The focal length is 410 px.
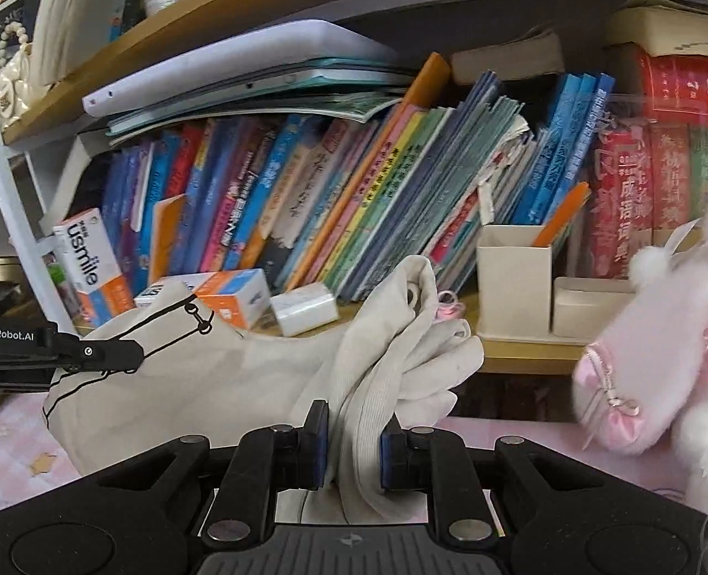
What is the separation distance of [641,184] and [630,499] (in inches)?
10.25

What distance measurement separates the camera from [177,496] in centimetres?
6.2

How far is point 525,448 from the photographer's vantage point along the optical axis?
0.260 feet

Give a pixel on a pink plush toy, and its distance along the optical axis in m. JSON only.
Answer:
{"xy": [693, 341], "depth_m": 0.157}

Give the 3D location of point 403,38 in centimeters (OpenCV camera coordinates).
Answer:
(4.4, -22.3, 31.7)

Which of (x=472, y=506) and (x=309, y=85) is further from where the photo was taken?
(x=309, y=85)

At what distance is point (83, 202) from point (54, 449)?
30.0 centimetres

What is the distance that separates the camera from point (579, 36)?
0.871 ft

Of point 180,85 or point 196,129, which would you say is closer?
point 180,85

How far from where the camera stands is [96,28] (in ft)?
0.87

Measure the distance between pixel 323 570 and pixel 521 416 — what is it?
0.846 ft

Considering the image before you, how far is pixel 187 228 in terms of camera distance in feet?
1.36

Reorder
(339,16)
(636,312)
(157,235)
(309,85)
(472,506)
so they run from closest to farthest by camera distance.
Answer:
1. (472,506)
2. (636,312)
3. (309,85)
4. (339,16)
5. (157,235)

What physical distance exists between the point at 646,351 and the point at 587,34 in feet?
0.87

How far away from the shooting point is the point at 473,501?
2.43 inches

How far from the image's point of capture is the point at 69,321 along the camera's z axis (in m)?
0.47

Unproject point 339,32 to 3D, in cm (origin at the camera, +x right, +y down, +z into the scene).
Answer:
(-0.8, -15.5, 21.5)

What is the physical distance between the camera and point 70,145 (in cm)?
47.8
